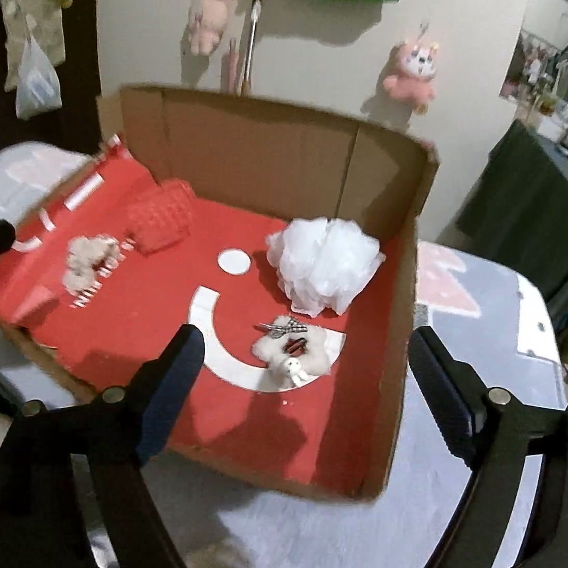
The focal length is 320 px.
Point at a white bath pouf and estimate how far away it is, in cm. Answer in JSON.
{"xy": [324, 267], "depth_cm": 25.1}
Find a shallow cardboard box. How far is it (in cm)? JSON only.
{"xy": [255, 134], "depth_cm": 30.1}
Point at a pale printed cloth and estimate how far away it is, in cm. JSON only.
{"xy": [471, 299], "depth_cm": 31.6}
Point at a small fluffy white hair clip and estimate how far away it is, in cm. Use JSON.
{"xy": [291, 353], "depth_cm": 23.7}
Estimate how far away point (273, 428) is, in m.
0.201
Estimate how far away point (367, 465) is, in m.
0.173
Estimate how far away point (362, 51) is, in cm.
93.9
